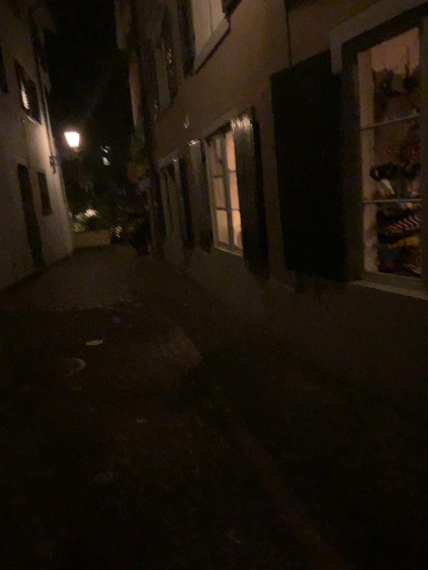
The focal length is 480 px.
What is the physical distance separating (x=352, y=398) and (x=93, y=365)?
2572mm

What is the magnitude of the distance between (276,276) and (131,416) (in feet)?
5.79

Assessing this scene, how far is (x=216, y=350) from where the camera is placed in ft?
15.6

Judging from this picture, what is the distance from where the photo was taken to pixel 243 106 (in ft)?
14.8

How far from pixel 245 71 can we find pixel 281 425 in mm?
3171

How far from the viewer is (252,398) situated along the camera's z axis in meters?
3.52

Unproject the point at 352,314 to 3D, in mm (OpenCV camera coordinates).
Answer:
(966, 204, 3326)

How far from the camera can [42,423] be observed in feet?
11.7

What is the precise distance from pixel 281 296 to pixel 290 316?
224mm

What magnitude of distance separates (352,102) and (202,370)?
97.3 inches

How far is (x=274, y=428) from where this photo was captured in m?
3.05

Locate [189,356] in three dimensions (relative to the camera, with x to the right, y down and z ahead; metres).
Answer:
(-0.24, 0.70, 4.64)

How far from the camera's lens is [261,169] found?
4.34m

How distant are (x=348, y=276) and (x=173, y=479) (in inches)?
69.4

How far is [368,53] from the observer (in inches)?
128

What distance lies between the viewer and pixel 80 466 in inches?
115

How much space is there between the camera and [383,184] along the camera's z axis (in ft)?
10.3

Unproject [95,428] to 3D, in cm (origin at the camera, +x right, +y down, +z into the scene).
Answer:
(-83, 101, 337)
